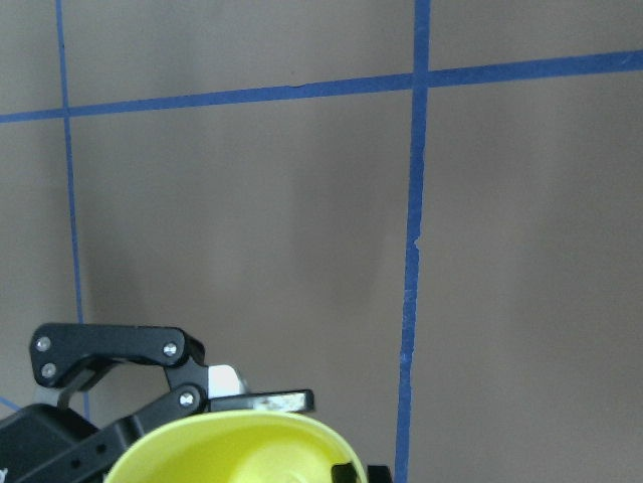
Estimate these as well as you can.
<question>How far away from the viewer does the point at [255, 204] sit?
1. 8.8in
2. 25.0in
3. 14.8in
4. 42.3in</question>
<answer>3. 14.8in</answer>
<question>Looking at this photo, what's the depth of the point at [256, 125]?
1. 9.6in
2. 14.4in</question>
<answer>2. 14.4in</answer>
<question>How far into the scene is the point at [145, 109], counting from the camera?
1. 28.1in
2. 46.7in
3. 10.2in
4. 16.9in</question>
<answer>4. 16.9in</answer>
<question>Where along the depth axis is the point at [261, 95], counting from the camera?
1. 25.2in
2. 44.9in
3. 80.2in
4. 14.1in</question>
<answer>4. 14.1in</answer>
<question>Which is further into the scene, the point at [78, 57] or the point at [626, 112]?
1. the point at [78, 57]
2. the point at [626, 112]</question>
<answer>1. the point at [78, 57]</answer>
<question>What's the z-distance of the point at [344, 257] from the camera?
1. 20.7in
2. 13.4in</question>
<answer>2. 13.4in</answer>
